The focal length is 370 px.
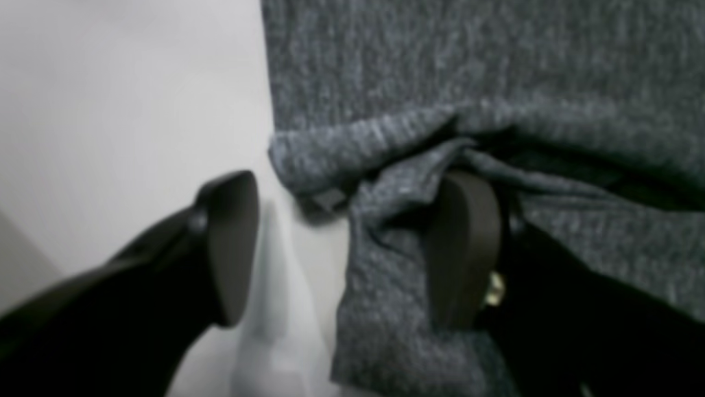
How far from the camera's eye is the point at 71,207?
0.143 meters

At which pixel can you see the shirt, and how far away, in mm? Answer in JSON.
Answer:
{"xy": [516, 49], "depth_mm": 106}

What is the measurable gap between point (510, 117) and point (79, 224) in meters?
0.158

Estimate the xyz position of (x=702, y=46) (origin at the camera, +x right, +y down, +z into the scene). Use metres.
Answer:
(0.090, -0.039, 0.098)

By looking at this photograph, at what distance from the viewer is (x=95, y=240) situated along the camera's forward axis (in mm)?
143

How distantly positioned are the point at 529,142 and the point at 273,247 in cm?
8.7

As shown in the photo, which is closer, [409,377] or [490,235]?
[490,235]

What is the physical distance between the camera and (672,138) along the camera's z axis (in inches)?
3.82

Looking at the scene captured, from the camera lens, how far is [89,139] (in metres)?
0.135

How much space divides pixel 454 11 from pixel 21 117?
0.159 metres

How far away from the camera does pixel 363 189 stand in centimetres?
10.9

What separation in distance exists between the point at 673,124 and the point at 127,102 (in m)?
0.165

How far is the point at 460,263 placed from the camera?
3.13 inches

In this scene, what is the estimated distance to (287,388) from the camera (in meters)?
0.141

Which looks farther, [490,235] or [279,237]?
[279,237]

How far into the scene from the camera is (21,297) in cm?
15.8

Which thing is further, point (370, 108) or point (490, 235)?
point (370, 108)

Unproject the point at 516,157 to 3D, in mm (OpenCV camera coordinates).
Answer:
(46, -11, 106)
